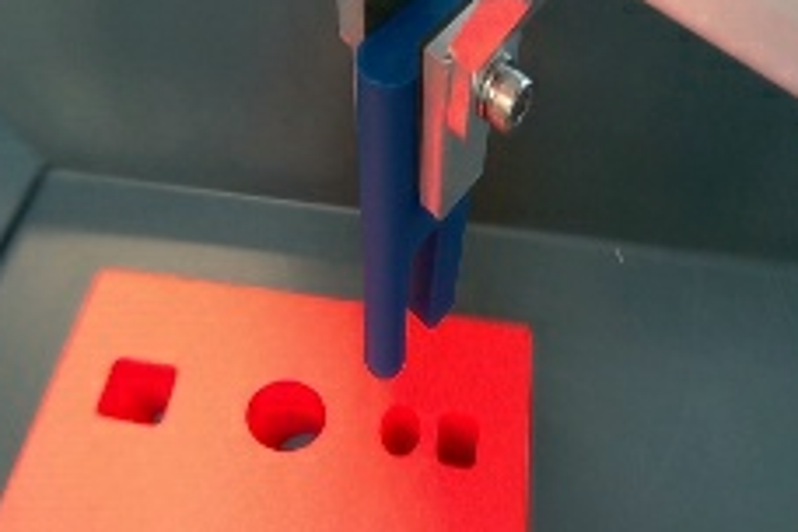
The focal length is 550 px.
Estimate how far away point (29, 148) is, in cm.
39.4
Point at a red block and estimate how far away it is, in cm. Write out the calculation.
Pixel: (197, 456)
Edges: (8, 492), (525, 503)
Span in the image = sqrt((525 - 8)^2 + (503 - 492)^2) = 517 px
Real span ≈ 22.8 cm
Distance from the camera = focal length * real span / span in the image = 550 * 22.8 / 517 = 24.3 cm
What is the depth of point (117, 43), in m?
0.333
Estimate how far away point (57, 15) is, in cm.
33.1
